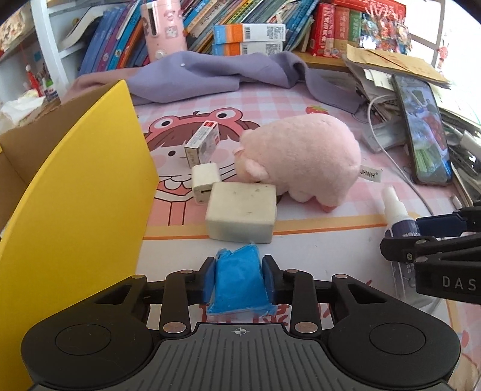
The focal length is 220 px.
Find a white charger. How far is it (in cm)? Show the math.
Location: (206, 174)
Endpoints: (192, 185), (220, 180)
Apparent size = sqrt((220 - 192)^2 + (185 - 180)^2) = 28 px
True size ≈ 2.5 cm
Distance = focal length * true size / apparent size = 220 * 2.5 / 28 = 19.6 cm
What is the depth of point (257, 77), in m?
0.358
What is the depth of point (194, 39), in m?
0.400
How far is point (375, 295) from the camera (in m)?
0.071
